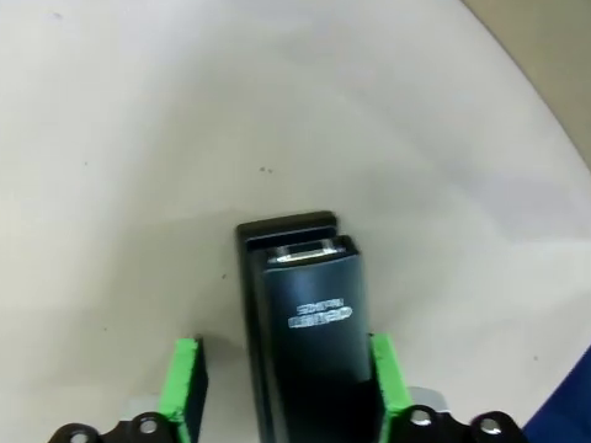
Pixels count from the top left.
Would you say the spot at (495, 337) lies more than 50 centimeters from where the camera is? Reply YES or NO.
NO
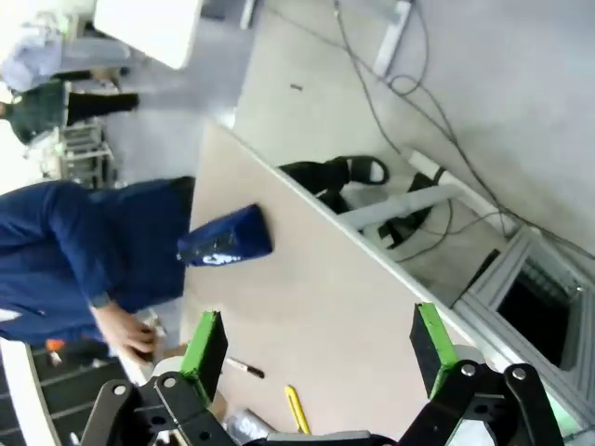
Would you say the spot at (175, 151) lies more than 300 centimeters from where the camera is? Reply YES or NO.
NO
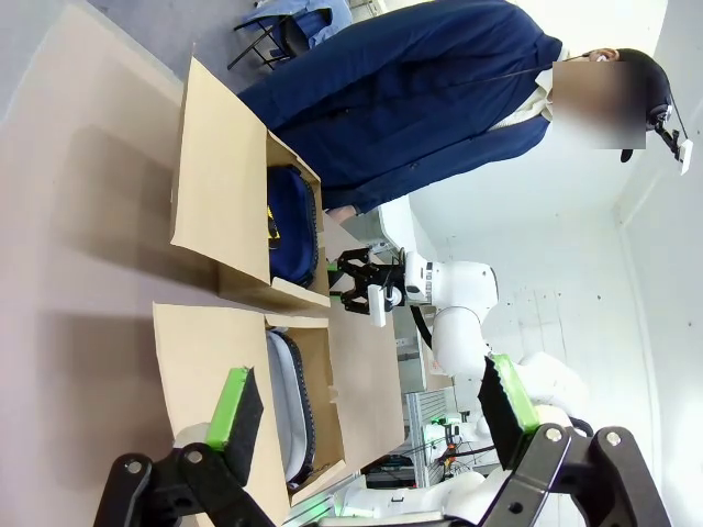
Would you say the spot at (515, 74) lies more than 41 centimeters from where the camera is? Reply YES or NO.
YES
